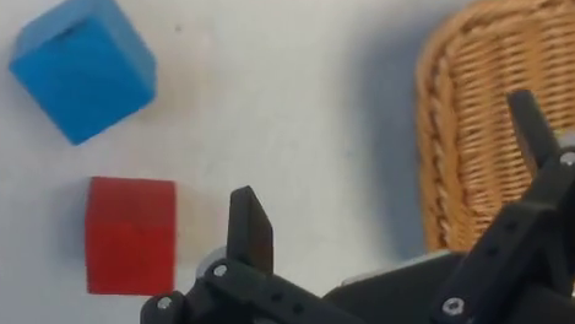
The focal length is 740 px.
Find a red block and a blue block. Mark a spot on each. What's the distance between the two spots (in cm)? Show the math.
Red block: pixel (130, 215), depth: about 40.8 cm
Blue block: pixel (81, 59), depth: about 34.5 cm
Difference across the image: about 6.9 cm
Depth difference = 40.8 - 34.5 = 6.3 cm
Straight-line distance = sqrt(difference across the image^2 + depth difference^2) = sqrt(6.9^2 + 6.3^2) = 9.3 cm
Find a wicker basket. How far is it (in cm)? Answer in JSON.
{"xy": [560, 38], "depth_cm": 40.4}
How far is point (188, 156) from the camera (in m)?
0.435
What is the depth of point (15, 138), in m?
0.417
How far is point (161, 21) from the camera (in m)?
0.388
